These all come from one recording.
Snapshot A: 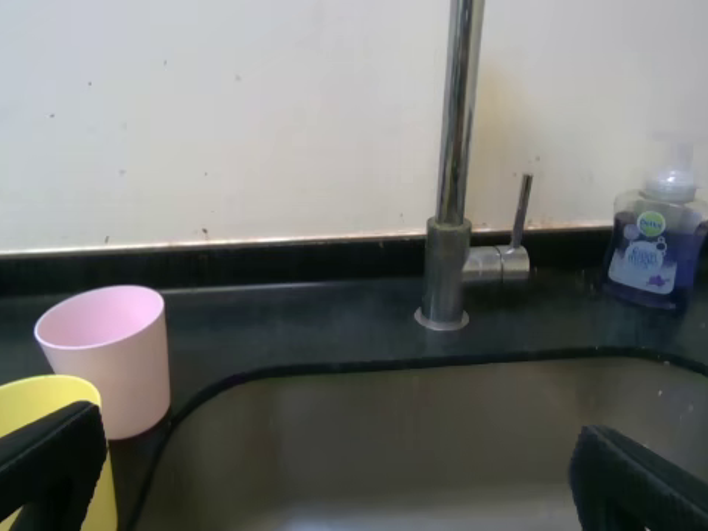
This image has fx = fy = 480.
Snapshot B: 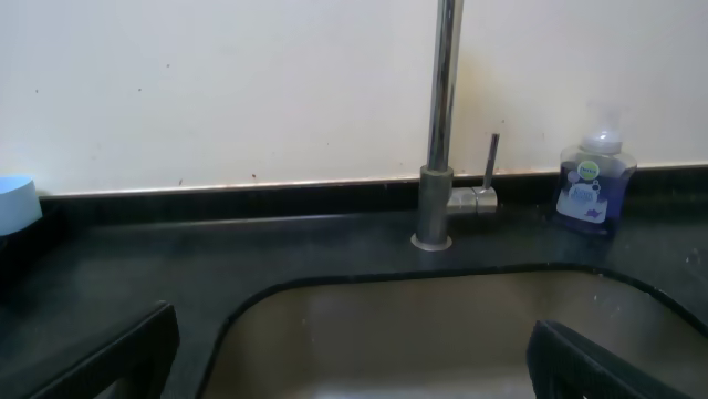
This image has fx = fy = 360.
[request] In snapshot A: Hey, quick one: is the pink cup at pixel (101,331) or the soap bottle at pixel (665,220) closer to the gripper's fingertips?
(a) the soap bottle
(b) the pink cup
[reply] b
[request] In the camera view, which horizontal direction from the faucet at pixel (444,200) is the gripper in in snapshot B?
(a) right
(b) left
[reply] b
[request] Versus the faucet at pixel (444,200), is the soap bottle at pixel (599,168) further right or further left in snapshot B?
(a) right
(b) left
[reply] a
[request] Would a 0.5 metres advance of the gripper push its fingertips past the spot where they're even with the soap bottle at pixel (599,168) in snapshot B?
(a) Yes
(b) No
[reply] a
